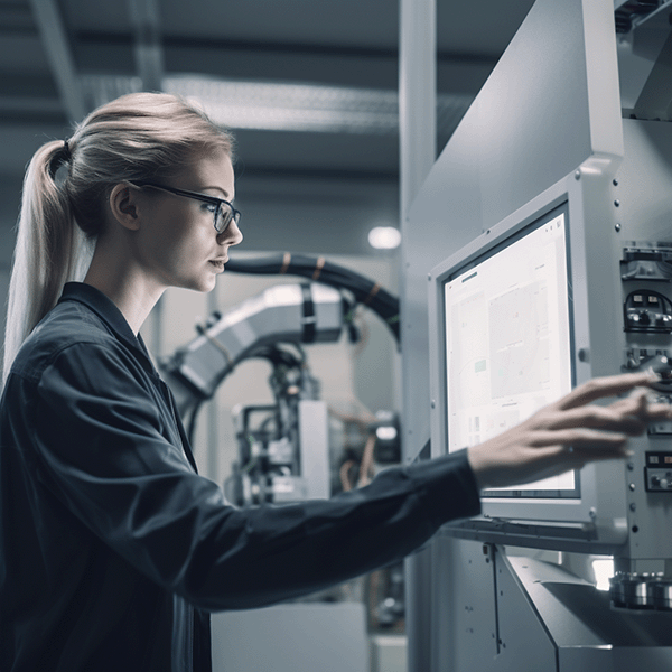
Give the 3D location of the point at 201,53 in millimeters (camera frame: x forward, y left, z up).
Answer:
(3332, 642, 1345)

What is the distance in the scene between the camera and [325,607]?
2656 mm

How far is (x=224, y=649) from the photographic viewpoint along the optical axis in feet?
8.11

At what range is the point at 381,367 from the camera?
404 centimetres

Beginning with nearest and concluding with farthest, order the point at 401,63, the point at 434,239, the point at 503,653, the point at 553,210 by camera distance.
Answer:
the point at 553,210, the point at 503,653, the point at 434,239, the point at 401,63

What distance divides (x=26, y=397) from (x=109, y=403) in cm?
12

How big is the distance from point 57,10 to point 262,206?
1.67 metres

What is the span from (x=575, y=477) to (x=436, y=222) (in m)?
0.79

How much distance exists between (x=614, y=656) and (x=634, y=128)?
2.20 feet

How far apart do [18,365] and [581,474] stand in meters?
0.62

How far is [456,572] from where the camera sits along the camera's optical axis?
131 centimetres

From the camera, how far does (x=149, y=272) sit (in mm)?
912

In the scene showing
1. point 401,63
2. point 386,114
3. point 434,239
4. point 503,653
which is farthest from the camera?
point 386,114

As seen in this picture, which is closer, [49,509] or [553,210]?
[49,509]

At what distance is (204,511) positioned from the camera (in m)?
0.61

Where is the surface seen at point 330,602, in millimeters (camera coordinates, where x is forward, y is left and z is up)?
(3082, 22, -1170)

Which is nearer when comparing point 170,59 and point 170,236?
point 170,236

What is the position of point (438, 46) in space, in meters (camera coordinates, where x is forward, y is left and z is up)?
(3.28, -0.48, 1.35)

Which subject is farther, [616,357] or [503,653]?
[503,653]

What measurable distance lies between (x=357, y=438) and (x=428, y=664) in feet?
5.30

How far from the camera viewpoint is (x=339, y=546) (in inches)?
23.2

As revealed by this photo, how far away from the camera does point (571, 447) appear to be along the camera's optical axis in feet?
1.85

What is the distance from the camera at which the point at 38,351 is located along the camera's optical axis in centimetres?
72
